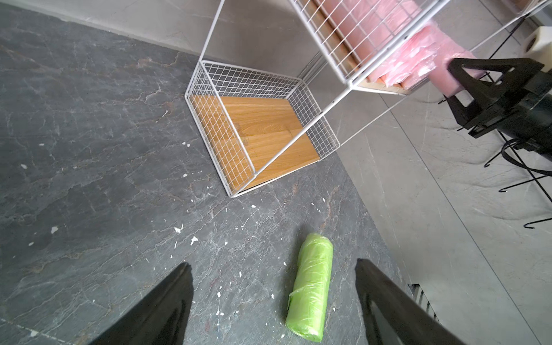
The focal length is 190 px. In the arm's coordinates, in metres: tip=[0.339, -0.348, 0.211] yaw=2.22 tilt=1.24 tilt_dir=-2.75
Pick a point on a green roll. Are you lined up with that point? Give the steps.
Green roll: pixel (307, 303)
Going straight down, the gripper lands at: (173, 307)
Offset right in the picture ≈ 0.166 m
Offset up in the picture ≈ 0.009 m
Picture right, in the arm's axes = (cos(yaw), sin(yaw)) = (cos(2.22), sin(2.22)) = (-0.605, 0.797)
Picture up, in the arm's axes = (-sin(yaw), cos(yaw)) = (-0.797, -0.605)
Move = offset right · picture right + offset up · picture up = 0.166 · (-0.605, 0.797) + 0.009 · (-0.797, -0.605) = (-0.108, 0.127) m
Goal = tip + move = (0.339, -0.348) + (-0.108, 0.127) = (0.231, -0.221) m
Distance to move = √((-0.108)² + 0.127²) = 0.167 m
Lined up (within 0.02 m)? 0.167 ≥ 0.02, so no
